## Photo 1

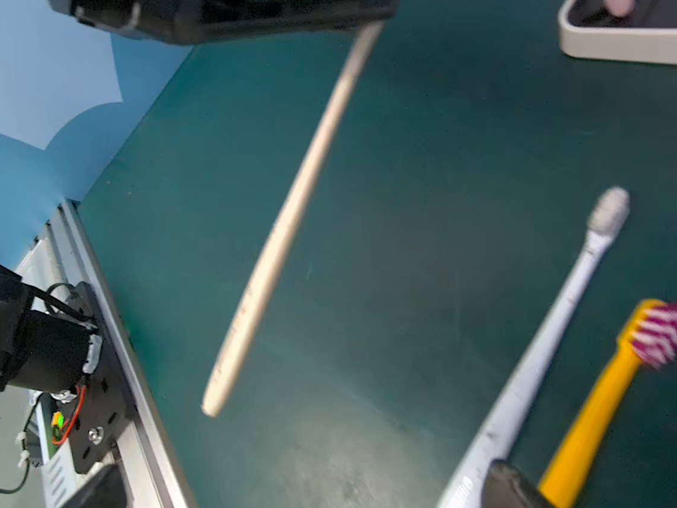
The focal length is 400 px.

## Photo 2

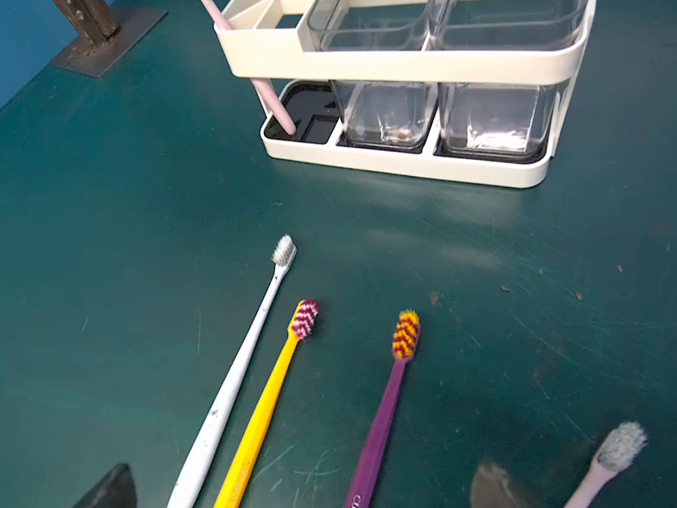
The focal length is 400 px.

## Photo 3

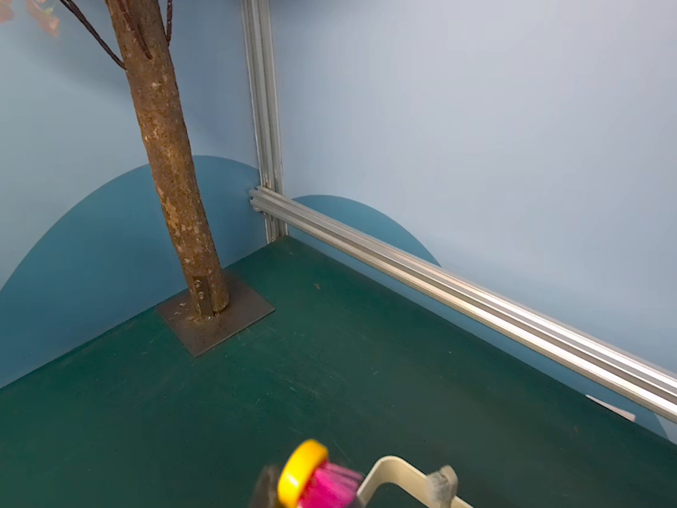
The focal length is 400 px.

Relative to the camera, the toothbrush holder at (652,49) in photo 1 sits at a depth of 23.5 centimeters.
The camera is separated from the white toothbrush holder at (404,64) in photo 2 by 25.5 centimeters.
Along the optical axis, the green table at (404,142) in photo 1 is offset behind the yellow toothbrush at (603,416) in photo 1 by 11.9 centimeters.
